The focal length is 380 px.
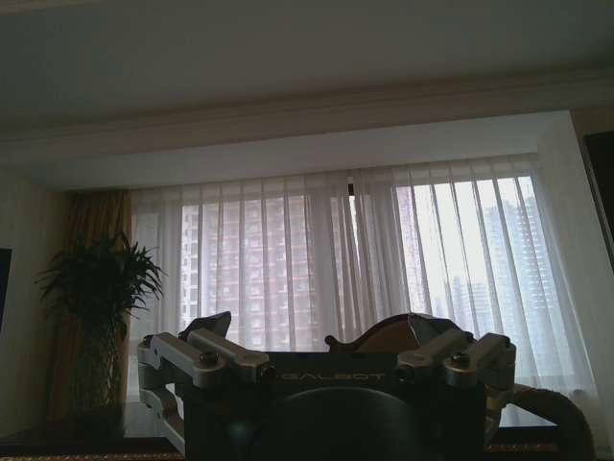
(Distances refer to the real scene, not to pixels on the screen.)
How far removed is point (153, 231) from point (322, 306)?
162.2cm

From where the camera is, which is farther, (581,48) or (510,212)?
(510,212)

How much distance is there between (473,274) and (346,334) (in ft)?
3.617

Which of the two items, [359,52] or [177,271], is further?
[177,271]

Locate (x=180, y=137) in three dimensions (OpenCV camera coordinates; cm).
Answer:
(-81.3, -63.5, 249.7)

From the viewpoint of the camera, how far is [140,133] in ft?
8.305

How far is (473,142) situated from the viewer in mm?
2658

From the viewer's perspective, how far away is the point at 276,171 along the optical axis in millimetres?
3064

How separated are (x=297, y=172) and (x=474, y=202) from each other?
1475 mm

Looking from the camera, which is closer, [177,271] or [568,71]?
[568,71]

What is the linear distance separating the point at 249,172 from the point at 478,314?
2.096 metres

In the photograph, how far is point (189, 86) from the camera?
2248mm

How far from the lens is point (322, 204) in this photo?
319.9 centimetres

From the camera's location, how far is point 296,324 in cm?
297.4

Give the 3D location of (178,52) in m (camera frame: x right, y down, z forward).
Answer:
(-0.646, -0.942, 1.944)

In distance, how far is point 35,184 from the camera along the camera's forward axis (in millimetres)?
2899

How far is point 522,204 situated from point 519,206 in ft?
0.101

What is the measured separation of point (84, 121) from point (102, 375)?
1682mm

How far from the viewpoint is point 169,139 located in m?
2.503

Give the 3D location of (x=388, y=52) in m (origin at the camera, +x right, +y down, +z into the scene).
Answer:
(0.467, -0.992, 2.050)

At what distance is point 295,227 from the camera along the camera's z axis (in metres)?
3.171
